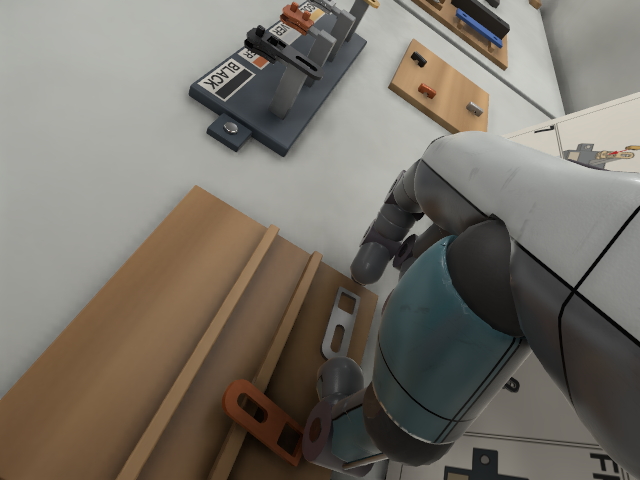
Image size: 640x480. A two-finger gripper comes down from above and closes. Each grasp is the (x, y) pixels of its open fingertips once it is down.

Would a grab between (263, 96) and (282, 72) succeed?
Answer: Yes

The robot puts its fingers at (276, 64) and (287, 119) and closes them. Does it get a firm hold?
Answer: Yes

